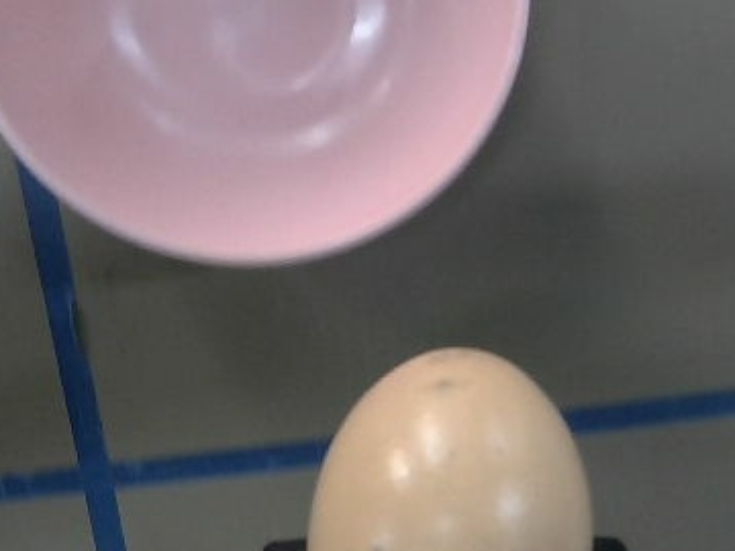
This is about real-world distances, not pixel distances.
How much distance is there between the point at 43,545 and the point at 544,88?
22.7cm

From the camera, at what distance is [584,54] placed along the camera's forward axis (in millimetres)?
289

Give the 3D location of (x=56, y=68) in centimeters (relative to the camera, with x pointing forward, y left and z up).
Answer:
(24.0, 7.9, 5.3)

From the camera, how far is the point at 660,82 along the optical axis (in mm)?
293

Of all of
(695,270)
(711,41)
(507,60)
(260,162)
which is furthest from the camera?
(695,270)

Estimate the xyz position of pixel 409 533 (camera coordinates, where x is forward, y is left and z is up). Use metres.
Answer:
(0.135, -0.006, -0.037)

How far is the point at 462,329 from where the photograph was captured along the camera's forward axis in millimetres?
313

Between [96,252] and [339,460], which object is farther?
[96,252]

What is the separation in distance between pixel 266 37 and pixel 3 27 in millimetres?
73

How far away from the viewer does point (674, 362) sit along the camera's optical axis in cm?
32.0

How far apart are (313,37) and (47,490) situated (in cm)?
17.6

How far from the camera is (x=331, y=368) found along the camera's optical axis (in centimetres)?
31.4

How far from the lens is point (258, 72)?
0.271 m

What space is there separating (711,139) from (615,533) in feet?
0.465

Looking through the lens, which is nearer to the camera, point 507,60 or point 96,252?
point 507,60

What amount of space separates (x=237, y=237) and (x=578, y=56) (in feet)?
0.405

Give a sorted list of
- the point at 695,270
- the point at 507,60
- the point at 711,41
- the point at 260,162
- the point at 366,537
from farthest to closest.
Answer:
the point at 695,270
the point at 711,41
the point at 260,162
the point at 507,60
the point at 366,537

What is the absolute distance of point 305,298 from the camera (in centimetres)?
30.7

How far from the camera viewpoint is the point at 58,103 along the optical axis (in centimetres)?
23.7

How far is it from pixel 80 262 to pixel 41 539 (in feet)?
0.330

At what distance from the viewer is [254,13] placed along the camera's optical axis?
10.64 inches

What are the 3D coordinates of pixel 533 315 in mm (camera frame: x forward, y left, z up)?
(313, -55, -13)
